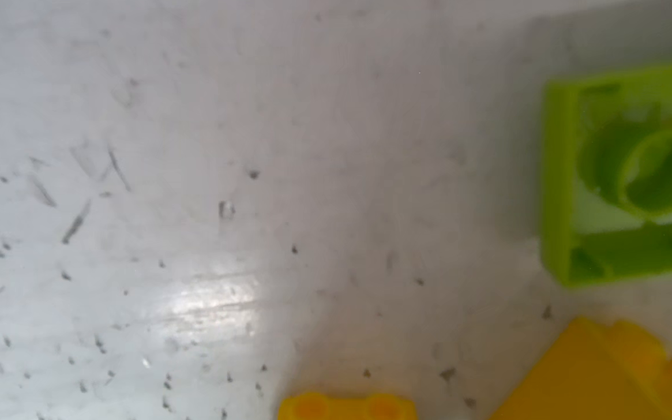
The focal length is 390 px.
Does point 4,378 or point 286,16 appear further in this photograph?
point 4,378

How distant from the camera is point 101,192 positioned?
0.260 feet

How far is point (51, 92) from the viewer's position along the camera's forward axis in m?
0.074

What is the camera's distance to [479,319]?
3.25 inches

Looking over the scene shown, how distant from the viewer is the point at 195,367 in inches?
3.58

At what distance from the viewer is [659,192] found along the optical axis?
0.062m

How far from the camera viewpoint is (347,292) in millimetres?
83

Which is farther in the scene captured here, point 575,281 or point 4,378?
point 4,378

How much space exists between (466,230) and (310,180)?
0.032m

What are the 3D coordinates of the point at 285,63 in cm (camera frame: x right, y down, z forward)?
(-0.9, -2.4, 7.0)

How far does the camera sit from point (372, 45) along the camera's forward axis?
6.8 cm

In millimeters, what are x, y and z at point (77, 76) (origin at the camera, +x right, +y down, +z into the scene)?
(-47, -22, 73)

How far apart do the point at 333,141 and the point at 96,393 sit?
0.083 m

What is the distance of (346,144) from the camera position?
73mm

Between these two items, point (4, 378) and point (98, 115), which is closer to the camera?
point (98, 115)

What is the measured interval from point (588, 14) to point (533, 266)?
43 mm

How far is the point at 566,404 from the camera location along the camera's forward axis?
0.072m

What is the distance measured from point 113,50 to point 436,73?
0.186ft

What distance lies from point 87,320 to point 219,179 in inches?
1.82

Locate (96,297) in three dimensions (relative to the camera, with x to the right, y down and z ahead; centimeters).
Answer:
(-5.3, 1.8, 8.7)
